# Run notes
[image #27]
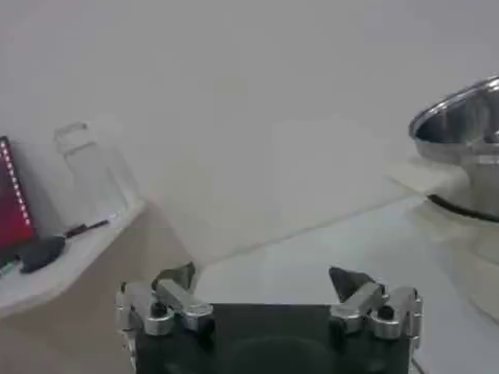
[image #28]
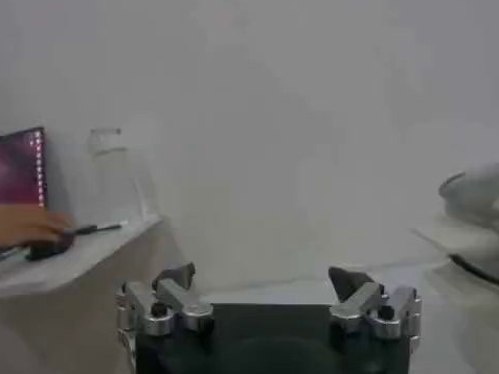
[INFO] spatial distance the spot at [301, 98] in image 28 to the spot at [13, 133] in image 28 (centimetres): 68.4
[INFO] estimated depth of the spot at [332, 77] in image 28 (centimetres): 69.5
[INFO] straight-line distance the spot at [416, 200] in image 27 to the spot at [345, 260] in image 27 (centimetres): 21.6
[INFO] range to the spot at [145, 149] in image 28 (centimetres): 78.3
